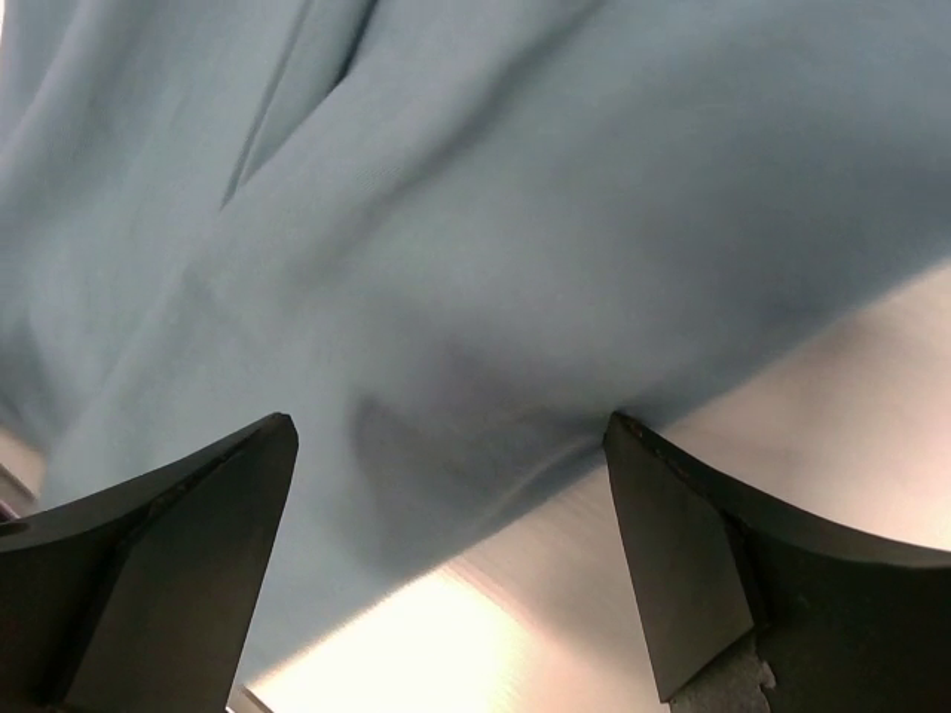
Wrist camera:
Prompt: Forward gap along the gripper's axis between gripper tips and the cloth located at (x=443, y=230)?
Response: ~3.9 cm

